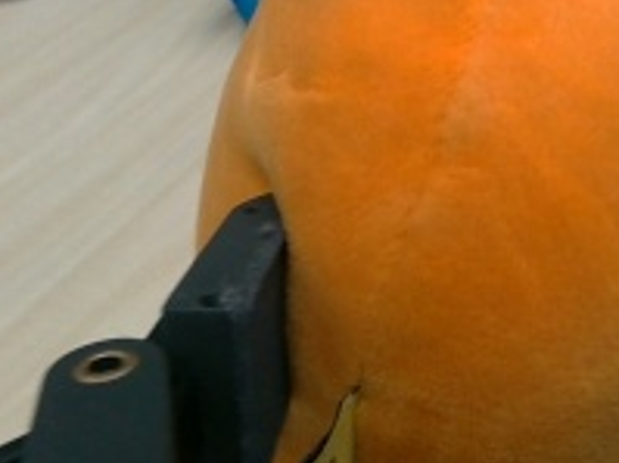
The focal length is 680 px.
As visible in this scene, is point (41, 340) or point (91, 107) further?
point (91, 107)

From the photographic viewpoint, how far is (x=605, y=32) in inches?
2.67

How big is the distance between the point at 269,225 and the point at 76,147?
0.779 ft

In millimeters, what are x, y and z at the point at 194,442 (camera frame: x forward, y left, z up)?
(74, 11, -22)

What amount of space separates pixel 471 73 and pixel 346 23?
17 millimetres

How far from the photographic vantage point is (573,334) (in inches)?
2.78

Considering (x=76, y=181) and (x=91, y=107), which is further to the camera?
(x=91, y=107)

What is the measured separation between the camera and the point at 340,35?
7.8 centimetres

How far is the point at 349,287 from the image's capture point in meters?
0.076

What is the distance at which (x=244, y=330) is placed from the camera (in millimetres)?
70

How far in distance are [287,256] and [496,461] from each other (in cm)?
3.4

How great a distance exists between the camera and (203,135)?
0.288m

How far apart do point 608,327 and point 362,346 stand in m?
0.027

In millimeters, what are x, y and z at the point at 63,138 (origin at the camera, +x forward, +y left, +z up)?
(309, 104, 41)

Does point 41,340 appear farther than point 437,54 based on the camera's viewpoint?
Yes

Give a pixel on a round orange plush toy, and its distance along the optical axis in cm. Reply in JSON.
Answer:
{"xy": [493, 132], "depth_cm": 6.9}

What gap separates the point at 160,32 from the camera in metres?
0.359

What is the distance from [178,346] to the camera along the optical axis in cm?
7.1
